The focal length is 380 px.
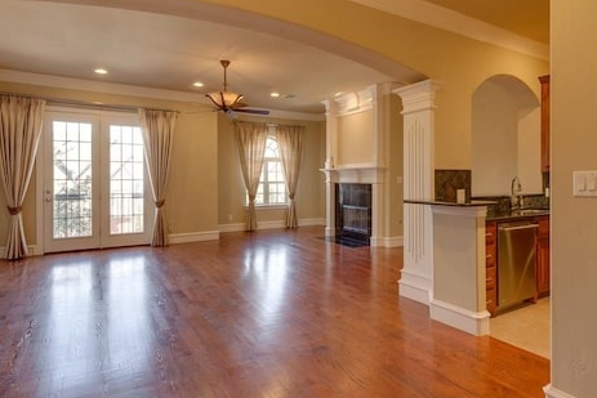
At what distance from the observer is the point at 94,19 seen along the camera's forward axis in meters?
4.27

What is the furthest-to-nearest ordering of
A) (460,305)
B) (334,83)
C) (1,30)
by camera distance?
(334,83)
(1,30)
(460,305)

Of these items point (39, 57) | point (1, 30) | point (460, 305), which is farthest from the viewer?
point (39, 57)

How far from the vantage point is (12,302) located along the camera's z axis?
440cm

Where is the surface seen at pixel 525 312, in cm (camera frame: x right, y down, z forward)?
(221, 110, 355)

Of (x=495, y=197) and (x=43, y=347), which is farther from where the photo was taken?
(x=495, y=197)

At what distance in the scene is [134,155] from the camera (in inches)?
299

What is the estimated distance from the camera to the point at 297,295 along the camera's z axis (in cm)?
431

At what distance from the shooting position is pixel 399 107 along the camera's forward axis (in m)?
7.10

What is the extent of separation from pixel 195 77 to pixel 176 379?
17.2ft

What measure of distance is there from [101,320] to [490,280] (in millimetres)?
3571

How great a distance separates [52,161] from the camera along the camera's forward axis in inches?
273

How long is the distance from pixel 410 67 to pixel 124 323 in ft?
11.6

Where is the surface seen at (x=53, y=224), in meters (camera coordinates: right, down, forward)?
(-4.08, 0.41, 7.04)

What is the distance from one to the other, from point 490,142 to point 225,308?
12.9 ft

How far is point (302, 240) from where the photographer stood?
812 centimetres

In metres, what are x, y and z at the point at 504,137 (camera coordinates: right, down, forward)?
(2.89, -0.86, 5.03)

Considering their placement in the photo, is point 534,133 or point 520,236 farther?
point 534,133

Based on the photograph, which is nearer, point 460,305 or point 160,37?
point 460,305

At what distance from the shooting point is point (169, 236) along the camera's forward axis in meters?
7.87

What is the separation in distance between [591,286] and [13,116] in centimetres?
767

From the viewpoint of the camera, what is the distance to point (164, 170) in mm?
7604

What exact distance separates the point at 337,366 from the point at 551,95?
2.15 metres
